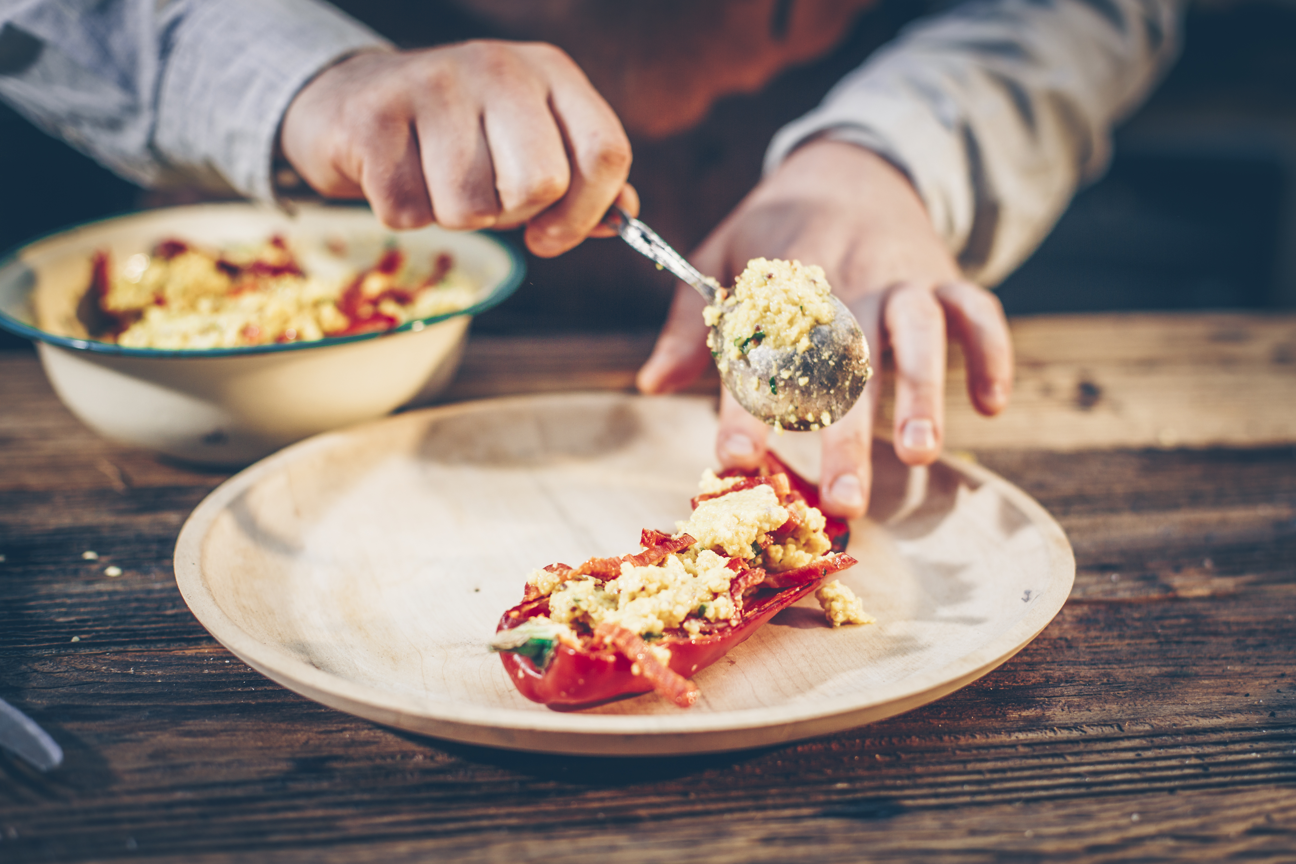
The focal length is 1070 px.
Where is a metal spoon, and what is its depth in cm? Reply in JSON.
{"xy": [769, 364], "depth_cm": 35.4}
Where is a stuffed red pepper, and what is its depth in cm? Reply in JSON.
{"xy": [678, 595], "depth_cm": 30.7}
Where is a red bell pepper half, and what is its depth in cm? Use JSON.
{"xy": [688, 653], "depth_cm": 30.0}
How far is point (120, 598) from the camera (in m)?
0.35
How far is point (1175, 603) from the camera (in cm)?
36.3
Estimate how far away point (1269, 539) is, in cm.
40.4
